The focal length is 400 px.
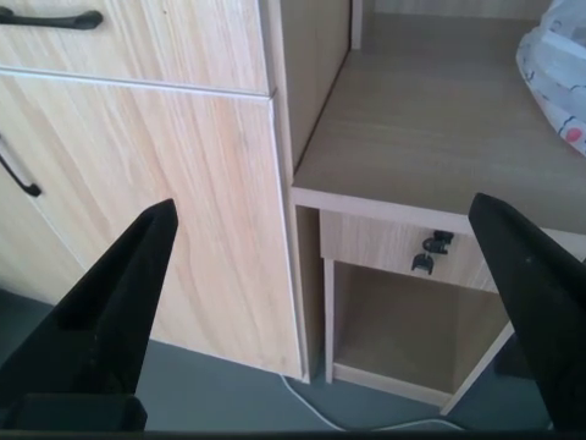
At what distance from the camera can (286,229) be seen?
508 mm

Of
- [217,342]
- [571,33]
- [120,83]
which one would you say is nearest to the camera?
[120,83]

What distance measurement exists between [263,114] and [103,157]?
234 mm

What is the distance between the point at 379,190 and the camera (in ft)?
1.445

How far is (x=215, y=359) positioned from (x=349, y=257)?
0.633 m

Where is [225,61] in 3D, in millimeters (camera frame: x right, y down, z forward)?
(-60, -140, 355)

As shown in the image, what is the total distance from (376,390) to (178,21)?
35.20 inches

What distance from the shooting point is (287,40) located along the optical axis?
1.177 feet

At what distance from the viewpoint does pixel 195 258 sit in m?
0.618

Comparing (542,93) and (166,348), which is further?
(166,348)

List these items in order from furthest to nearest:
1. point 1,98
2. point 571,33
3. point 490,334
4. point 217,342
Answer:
point 217,342 → point 490,334 → point 571,33 → point 1,98

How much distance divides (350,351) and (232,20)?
750mm

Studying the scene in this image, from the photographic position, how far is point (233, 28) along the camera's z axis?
33.0cm

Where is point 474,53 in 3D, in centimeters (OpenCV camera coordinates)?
(27.3, -25.0, 60.6)

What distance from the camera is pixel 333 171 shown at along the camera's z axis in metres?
0.464

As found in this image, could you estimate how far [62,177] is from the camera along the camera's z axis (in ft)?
1.801

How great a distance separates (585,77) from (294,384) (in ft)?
2.723

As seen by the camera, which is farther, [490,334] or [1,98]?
[490,334]

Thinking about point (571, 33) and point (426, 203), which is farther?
point (571, 33)

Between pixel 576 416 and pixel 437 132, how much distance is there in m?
0.457

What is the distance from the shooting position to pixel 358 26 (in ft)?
1.983

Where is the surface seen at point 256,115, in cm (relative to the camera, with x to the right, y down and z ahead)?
(-3.4, -10.1, 38.9)

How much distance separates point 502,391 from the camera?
97.0 cm
